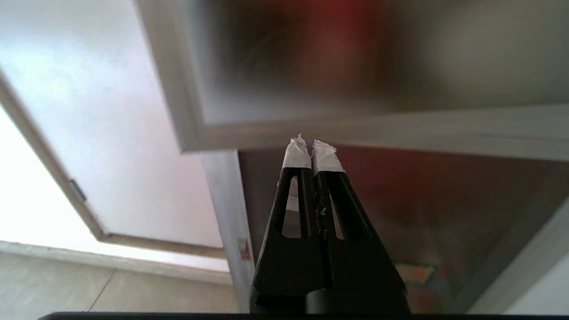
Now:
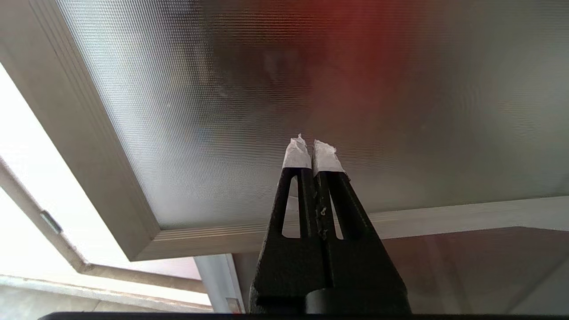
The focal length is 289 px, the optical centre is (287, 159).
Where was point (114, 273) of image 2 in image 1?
[130, 241]
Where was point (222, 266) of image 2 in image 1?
[235, 205]
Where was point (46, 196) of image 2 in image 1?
[74, 165]
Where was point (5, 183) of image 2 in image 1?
[41, 153]
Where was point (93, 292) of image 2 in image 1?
[110, 260]
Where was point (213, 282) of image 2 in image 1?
[226, 223]
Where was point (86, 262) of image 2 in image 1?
[105, 232]
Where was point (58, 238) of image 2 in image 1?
[83, 207]
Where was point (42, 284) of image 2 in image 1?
[64, 253]
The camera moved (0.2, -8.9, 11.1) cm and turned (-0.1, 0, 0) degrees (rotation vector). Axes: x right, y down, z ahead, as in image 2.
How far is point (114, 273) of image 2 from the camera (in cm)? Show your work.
Same point in image 1: (130, 241)
Lens distortion: small
Without the rotation = (130, 241) rotated by (0.1, 0, 0) degrees = (130, 240)
Disparity in y = 240 - 273 = -33 px
Pixels from centre = 240 - 159 = 81 px
Depth = (focal length * move down - pixels from centre * move ahead) / disparity = (289 * (-8.9) - 81 * 11.1) / (-33) = (-2572.1 - 899.1) / (-33) = -3471.2 / (-33) = 105.2 cm
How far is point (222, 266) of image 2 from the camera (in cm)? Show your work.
Same point in image 1: (235, 205)
Lens distortion: small
Without the rotation = (235, 205) rotated by (0.1, 0, 0) degrees = (235, 204)
Disparity in y = 204 - 266 = -62 px
Pixels from centre = 204 - 159 = 45 px
Depth = (focal length * move down - pixels from centre * move ahead) / disparity = (289 * (-8.9) - 45 * 11.1) / (-62) = (-2572.1 - 499.5) / (-62) = -3071.6 / (-62) = 49.5 cm
